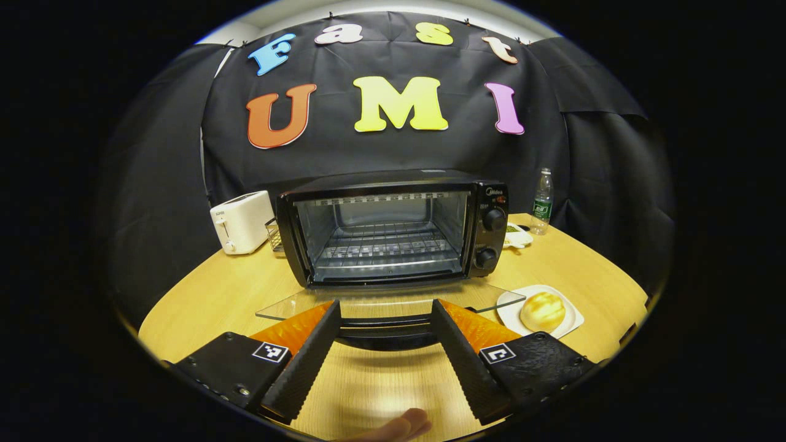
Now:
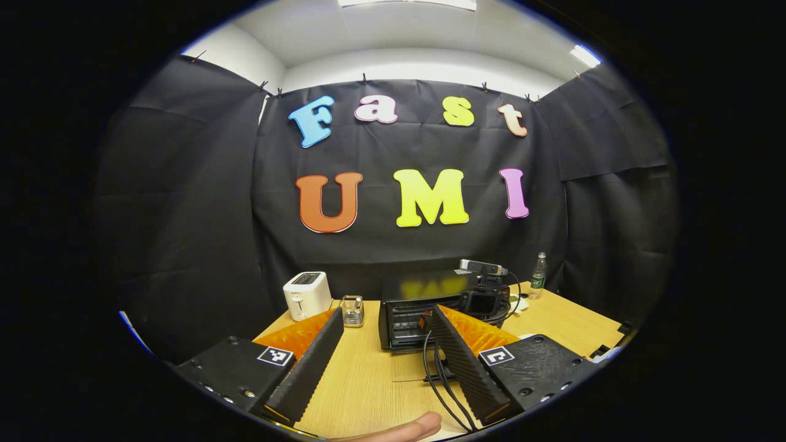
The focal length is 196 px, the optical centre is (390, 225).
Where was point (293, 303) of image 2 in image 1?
[219, 227]
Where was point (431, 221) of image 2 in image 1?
[399, 125]
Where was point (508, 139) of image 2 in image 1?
[495, 61]
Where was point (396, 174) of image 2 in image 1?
[357, 81]
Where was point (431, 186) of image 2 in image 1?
[399, 91]
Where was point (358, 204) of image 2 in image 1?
[309, 112]
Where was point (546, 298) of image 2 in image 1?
[552, 235]
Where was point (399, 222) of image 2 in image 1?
[358, 126]
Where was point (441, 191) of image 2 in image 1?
[412, 95]
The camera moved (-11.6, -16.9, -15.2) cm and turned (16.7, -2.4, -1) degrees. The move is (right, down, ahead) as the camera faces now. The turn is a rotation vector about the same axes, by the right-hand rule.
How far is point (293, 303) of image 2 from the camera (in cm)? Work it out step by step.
Match in image 1: (219, 227)
Lens distortion: too large to triangulate
Depth ≈ 51.7 cm
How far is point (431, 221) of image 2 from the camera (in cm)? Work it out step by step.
Match in image 1: (399, 125)
Lens distortion: too large to triangulate
Depth ≈ 81.7 cm
